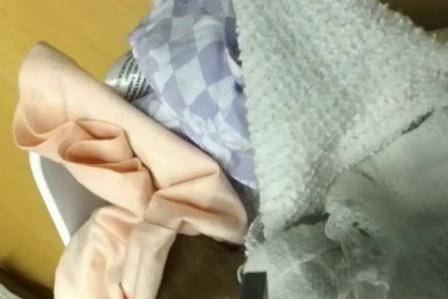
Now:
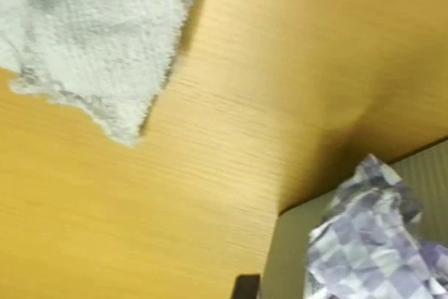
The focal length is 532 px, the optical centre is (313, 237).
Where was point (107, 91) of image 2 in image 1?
out of view
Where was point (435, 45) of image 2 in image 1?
out of view
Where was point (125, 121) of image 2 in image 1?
out of view
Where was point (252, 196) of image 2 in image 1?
hidden
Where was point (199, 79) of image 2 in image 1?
out of view
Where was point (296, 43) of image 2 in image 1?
out of view
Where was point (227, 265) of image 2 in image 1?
hidden
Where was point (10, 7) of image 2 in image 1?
out of view
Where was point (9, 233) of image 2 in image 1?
out of view
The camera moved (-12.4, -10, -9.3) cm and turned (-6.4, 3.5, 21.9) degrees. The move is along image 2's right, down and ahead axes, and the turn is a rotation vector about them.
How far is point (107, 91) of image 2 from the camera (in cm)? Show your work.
Same point in image 1: out of view, so can't triangulate
Estimated depth ~ 35.6 cm
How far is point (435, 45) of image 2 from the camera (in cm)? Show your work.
Same point in image 1: out of view, so can't triangulate
Estimated depth ~ 38.0 cm
